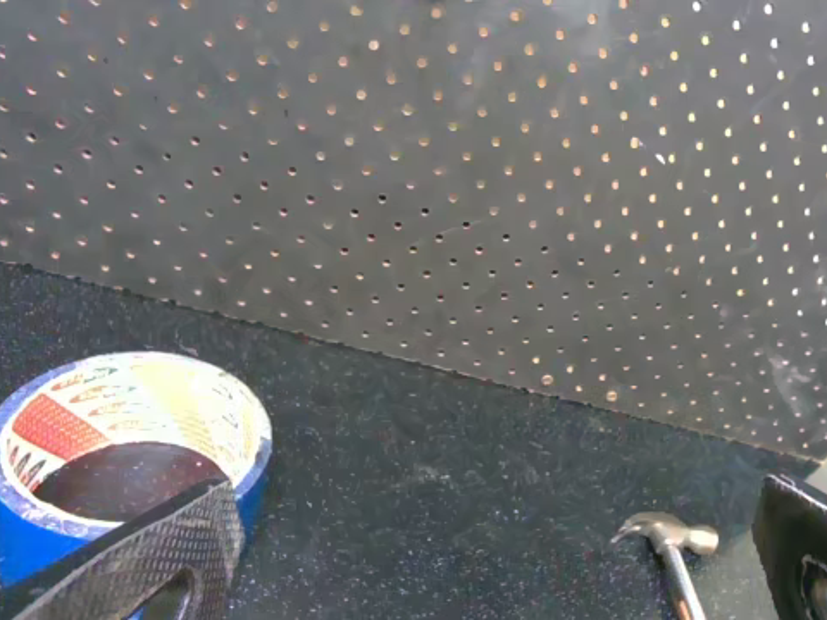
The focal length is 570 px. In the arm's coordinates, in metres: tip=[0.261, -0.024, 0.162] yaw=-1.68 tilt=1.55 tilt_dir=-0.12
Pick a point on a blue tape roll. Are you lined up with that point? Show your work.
Blue tape roll: pixel (37, 533)
Where the gripper would land if lowered vertically: below the picture
Offset right in the picture ~ -0.108 m
Offset up in the picture ~ 0.041 m
Picture right, in the arm's axes = (cos(yaw), sin(yaw)) = (cos(-1.68), sin(-1.68)) = (-0.109, -0.994)
Picture up, in the arm's axes = (-sin(yaw), cos(yaw)) = (0.994, -0.109)
Move = offset right * picture right + offset up * picture up = -0.108 * (-0.109, -0.994) + 0.041 * (0.994, -0.109) = (0.053, 0.103) m
Goal = tip + move = (0.261, -0.024) + (0.053, 0.103) = (0.314, 0.079) m
Length of the move = sqrt(0.053**2 + 0.103**2) = 0.116 m
Lined up (within 0.02 m)? 0.116 >= 0.02, so no
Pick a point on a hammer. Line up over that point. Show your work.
Hammer: pixel (660, 526)
Where the gripper would land if lowered vertically: below the picture
Offset right in the picture ~ 0.147 m
Offset up in the picture ~ 0.146 m
Picture right, in the arm's axes = (cos(yaw), sin(yaw)) = (cos(-1.68), sin(-1.68)) = (-0.109, -0.994)
Picture up, in the arm's axes = (-sin(yaw), cos(yaw)) = (0.994, -0.109)
Move = offset right * picture right + offset up * picture up = 0.147 * (-0.109, -0.994) + 0.146 * (0.994, -0.109) = (0.129, -0.162) m
Goal = tip + move = (0.261, -0.024) + (0.129, -0.162) = (0.390, -0.186) m
Length of the move = sqrt(0.129**2 + (-0.162)**2) = 0.207 m
Lined up already (within 0.02 m)? 0.207 >= 0.02, so no
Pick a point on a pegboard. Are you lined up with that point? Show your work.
Pegboard: pixel (641, 207)
Where the gripper would land if lowered vertically: below the picture
Offset right in the picture ~ 0.089 m
Offset up in the picture ~ 0.259 m
Picture right, in the arm's axes = (cos(yaw), sin(yaw)) = (cos(-1.68), sin(-1.68)) = (-0.109, -0.994)
Picture up, in the arm's axes = (-sin(yaw), cos(yaw)) = (0.994, -0.109)
Move = offset right * picture right + offset up * picture up = 0.089 * (-0.109, -0.994) + 0.259 * (0.994, -0.109) = (0.248, -0.117) m
Goal = tip + move = (0.261, -0.024) + (0.248, -0.117) = (0.509, -0.141) m
Length of the move = sqrt(0.248**2 + (-0.117)**2) = 0.274 m
Lined up (within 0.02 m)? 0.274 >= 0.02, so no
